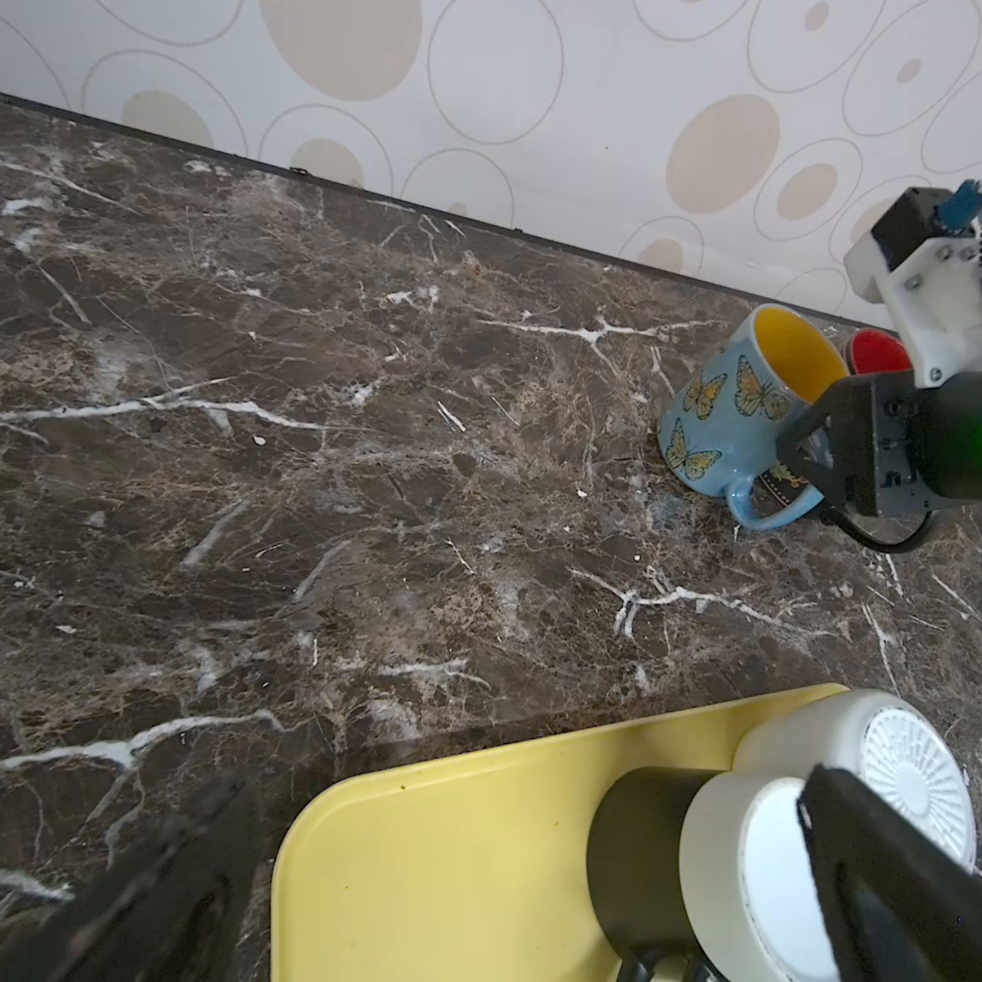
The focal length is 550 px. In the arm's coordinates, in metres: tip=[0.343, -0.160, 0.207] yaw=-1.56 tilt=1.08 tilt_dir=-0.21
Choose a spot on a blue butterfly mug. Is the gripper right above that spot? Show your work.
Blue butterfly mug: at (772, 383)
Going straight down, the gripper lands at: (363, 847)
Error right in the picture ≈ 0.197 m
Error up in the picture ≈ 0.229 m
Picture right, in the arm's axes = (cos(yaw), sin(yaw)) = (cos(-1.56), sin(-1.56)) = (0.011, -1.000)
Picture up, in the arm's axes = (-sin(yaw), cos(yaw)) = (1.000, 0.011)
Move = error right · picture right + error up · picture up = 0.197 · (0.011, -1.000) + 0.229 · (1.000, 0.011) = (0.231, -0.194) m
Goal = tip + move = (0.343, -0.160) + (0.231, -0.194) = (0.574, -0.354) m
Length of the move = √(0.231² + (-0.194)²) = 0.302 m
Lined up (within 0.02 m)? 0.302 ≥ 0.02, so no
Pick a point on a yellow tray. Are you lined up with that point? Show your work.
Yellow tray: at (429, 871)
Going straight down, the gripper lands at: (363, 847)
Error right in the picture ≈ 0.031 m
Error up in the picture ≈ -0.009 m
Picture right, in the arm's axes = (cos(yaw), sin(yaw)) = (cos(-1.56), sin(-1.56)) = (0.011, -1.000)
Picture up, in the arm's axes = (-sin(yaw), cos(yaw)) = (1.000, 0.011)
Move = error right · picture right + error up · picture up = 0.031 · (0.011, -1.000) + (-0.009) · (1.000, 0.011) = (-0.009, -0.031) m
Goal = tip + move = (0.343, -0.160) + (-0.009, -0.031) = (0.334, -0.191) m
Length of the move = √((-0.009)² + (-0.031)²) = 0.032 m
Lined up (within 0.02 m)? 0.032 ≥ 0.02, so no
